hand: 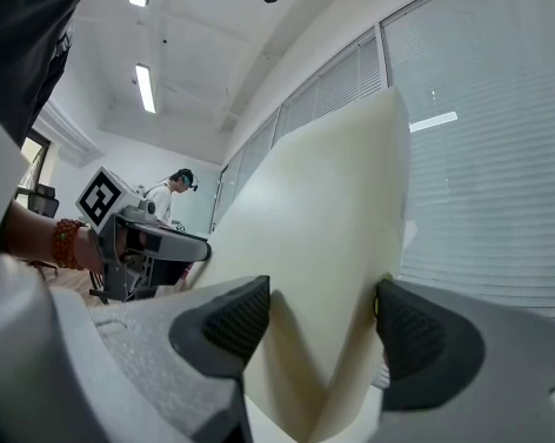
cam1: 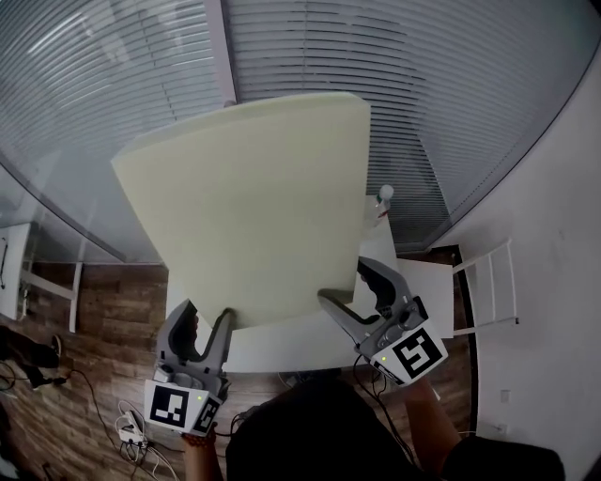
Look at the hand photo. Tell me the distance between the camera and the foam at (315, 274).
108 mm

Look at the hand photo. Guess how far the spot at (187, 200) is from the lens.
4311 mm

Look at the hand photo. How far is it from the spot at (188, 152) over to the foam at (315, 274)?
5095 mm

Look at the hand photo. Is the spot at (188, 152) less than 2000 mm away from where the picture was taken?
No

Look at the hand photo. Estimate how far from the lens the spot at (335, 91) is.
845 mm

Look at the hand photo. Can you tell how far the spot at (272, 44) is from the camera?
1766 mm

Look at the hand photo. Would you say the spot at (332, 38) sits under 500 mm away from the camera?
No

